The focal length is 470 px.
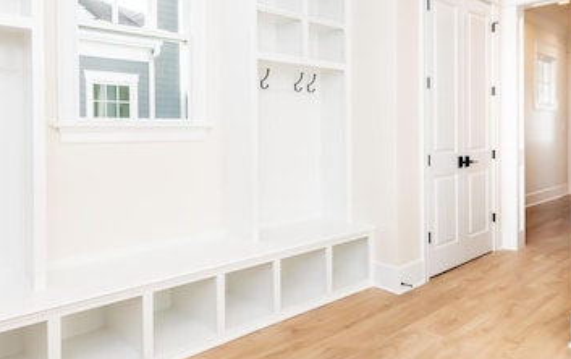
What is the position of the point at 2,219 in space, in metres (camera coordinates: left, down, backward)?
(1.40, 0.19, -2.24)

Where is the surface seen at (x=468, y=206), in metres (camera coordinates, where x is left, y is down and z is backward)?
(-1.55, 0.21, -4.15)

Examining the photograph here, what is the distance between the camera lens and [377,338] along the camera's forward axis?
272 centimetres

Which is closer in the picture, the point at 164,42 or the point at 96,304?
the point at 96,304

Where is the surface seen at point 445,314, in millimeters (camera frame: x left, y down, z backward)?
(-986, 831, -3069)

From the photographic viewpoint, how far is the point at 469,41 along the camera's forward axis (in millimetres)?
4054

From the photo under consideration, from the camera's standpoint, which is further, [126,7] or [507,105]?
[507,105]

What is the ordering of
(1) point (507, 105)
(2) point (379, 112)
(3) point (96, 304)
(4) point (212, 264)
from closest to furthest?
(3) point (96, 304), (4) point (212, 264), (2) point (379, 112), (1) point (507, 105)

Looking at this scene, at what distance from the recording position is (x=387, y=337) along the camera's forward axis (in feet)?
8.99

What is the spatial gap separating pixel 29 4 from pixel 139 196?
118 centimetres

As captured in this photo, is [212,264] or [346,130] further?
[346,130]

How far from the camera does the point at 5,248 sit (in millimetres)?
2253

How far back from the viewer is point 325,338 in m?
2.71

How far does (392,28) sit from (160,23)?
63.8 inches

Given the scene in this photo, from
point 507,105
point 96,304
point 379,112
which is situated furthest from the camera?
point 507,105

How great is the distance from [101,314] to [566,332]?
8.54ft

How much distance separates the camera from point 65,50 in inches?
93.0

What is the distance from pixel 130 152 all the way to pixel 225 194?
722 mm

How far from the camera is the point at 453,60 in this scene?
3892 millimetres

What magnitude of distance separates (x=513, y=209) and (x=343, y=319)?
2458 millimetres

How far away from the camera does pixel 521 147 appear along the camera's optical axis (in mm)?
4553

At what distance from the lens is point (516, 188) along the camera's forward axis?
457 cm

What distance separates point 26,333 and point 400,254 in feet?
7.87
